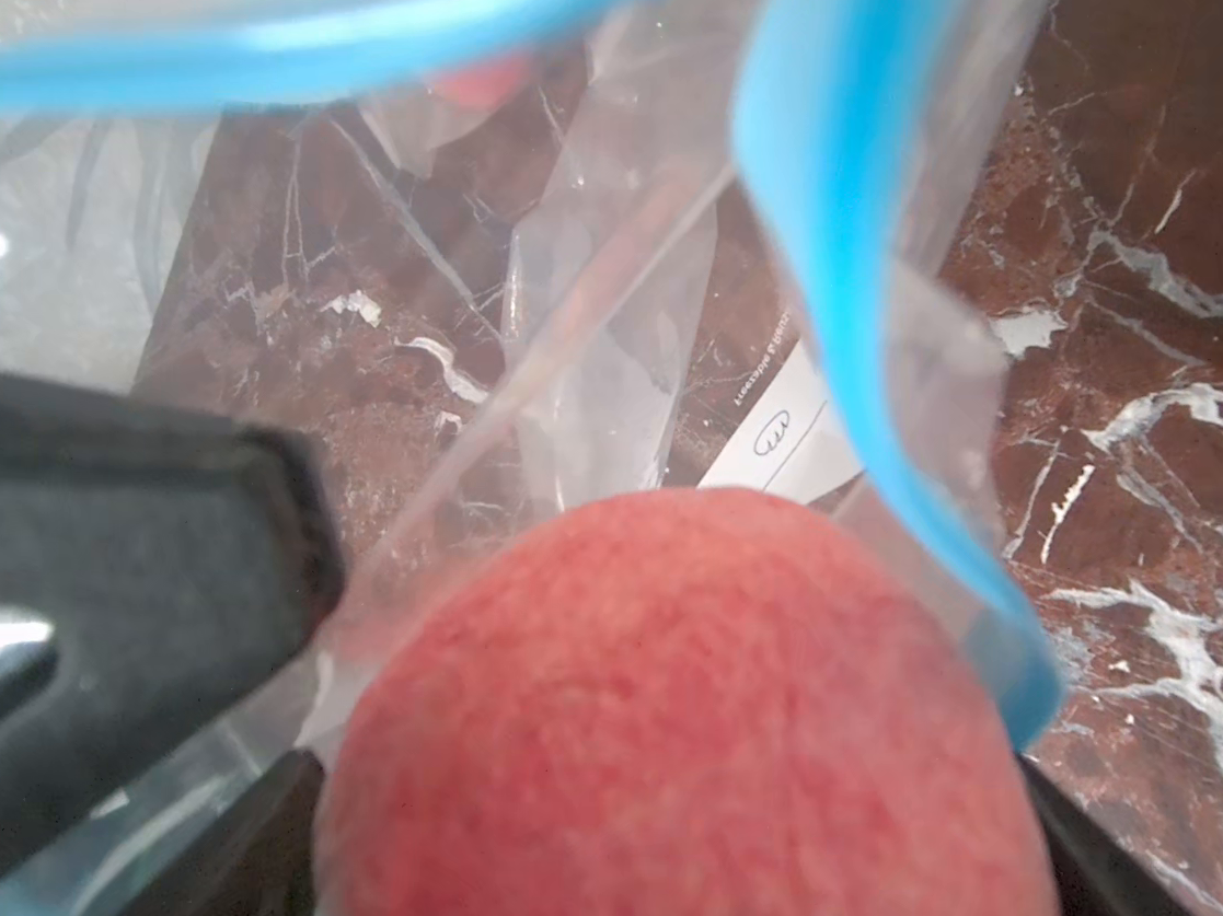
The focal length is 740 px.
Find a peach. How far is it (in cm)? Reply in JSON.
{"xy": [688, 754], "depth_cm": 6.5}
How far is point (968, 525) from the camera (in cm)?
24.6
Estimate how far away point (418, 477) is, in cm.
37.9
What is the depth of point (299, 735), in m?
0.397
